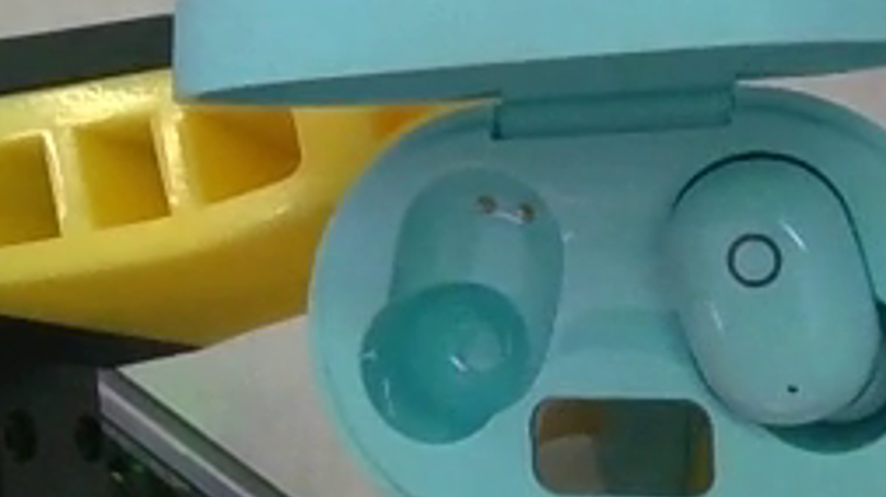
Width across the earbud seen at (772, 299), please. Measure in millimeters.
15mm.
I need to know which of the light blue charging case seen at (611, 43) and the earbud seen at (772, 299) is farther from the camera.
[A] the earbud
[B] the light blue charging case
A
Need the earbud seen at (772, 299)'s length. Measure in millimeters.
21mm.
